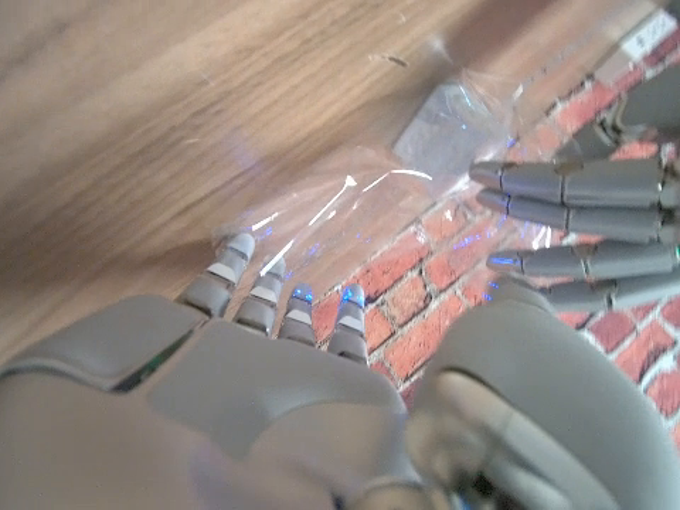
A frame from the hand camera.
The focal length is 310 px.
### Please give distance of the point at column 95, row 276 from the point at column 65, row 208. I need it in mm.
56 mm.

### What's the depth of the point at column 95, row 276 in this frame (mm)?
168 mm.

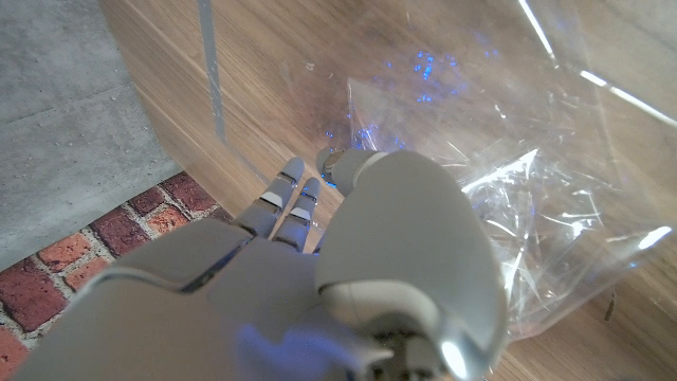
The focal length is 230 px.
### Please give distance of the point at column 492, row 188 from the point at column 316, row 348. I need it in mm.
137 mm.

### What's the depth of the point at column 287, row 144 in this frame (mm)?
252 mm.

